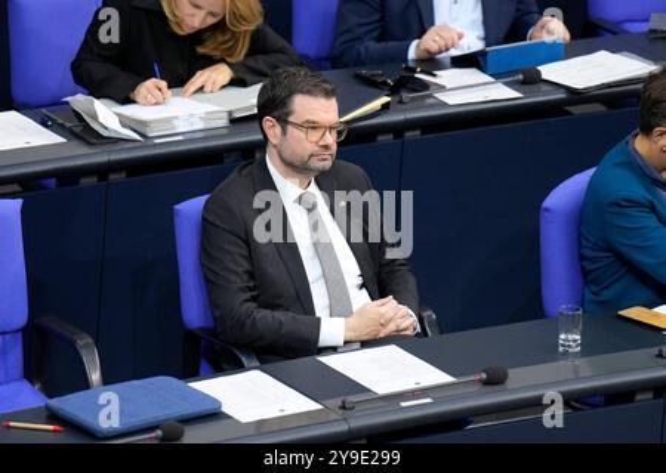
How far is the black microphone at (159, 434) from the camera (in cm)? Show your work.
Edge pixels: (108, 440), (181, 439)
True size across the view ≈ 15.8 cm
Size in the image = √((181 - 108)² + (440 - 439)²) = 73 px
Focal length ≈ 3580 px
Depth = focal length × true size / size in the image = 3580 × 15.8 / 73 = 774.8 cm
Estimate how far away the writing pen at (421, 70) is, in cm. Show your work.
Edge pixels: (402, 69), (436, 74)
True size across the view ≈ 11.6 cm
Size in the image = √((436 - 402)² + (74 - 69)²) = 34 px
Depth = focal length × true size / size in the image = 3580 × 11.6 / 34 = 1221.4 cm
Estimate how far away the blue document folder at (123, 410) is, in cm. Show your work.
Edge pixels: (47, 403), (220, 412)
True size across the view ≈ 38.8 cm
Size in the image = √((220 - 47)² + (412 - 403)²) = 173 px
Depth = focal length × true size / size in the image = 3580 × 38.8 / 173 = 802.9 cm
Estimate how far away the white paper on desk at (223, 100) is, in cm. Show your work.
Edge pixels: (189, 98), (259, 91)
True size across the view ≈ 22.3 cm
Size in the image = √((259 - 189)² + (98 - 91)²) = 70 px
Depth = focal length × true size / size in the image = 3580 × 22.3 / 70 = 1140.5 cm
